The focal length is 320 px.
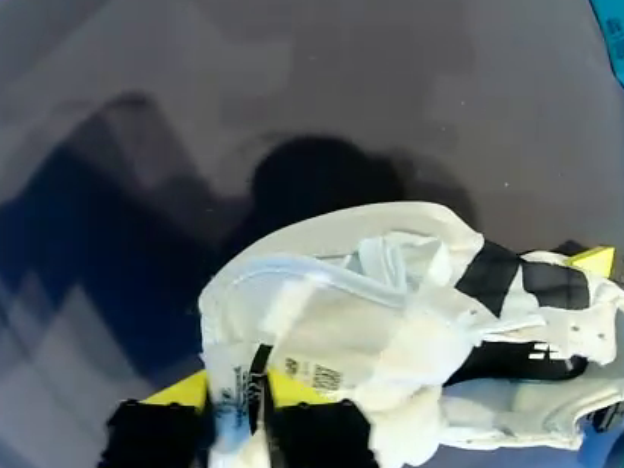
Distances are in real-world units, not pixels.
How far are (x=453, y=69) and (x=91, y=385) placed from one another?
32.2cm

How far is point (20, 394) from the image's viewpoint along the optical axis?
16.2cm

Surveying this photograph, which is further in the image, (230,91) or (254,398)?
(230,91)

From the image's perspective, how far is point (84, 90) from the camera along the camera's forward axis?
0.149 m

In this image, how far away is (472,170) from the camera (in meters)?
0.178

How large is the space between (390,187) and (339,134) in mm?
40

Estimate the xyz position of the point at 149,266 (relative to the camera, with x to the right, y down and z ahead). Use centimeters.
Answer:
(-9.1, 1.8, 16.4)

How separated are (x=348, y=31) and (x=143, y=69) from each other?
0.123 m

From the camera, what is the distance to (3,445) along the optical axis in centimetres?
16.4

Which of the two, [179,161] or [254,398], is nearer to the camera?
[254,398]

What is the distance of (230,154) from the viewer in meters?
0.163

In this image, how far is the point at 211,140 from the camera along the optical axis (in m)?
0.162

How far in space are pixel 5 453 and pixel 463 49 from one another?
0.568 metres

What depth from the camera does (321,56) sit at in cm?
16.3

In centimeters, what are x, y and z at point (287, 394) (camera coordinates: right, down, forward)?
(-0.6, 5.1, 9.4)

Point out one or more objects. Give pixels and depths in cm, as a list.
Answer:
- shoe tongue (240, 407): 9.7 cm

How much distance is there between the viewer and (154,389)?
171 mm

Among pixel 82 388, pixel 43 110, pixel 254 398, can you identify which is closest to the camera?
pixel 254 398
